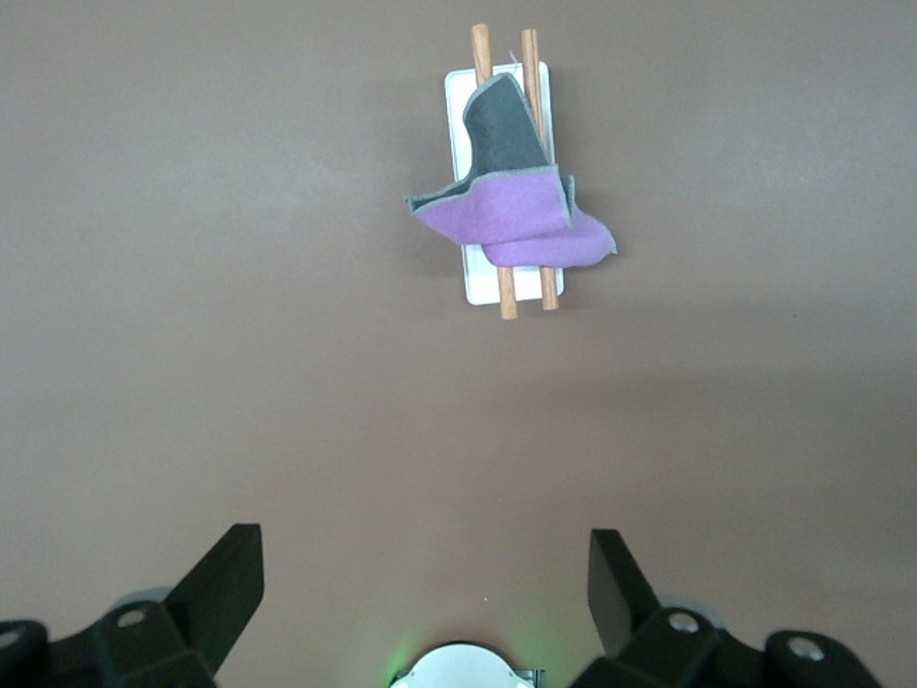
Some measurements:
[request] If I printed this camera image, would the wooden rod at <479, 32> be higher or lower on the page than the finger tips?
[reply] Higher
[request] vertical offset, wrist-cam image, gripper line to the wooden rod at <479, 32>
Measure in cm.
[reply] Up 29.2 centimetres
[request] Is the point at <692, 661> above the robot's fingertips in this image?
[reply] No
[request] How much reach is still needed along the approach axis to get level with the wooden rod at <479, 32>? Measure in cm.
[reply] 30.6 centimetres
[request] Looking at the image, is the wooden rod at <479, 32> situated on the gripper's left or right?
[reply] Right
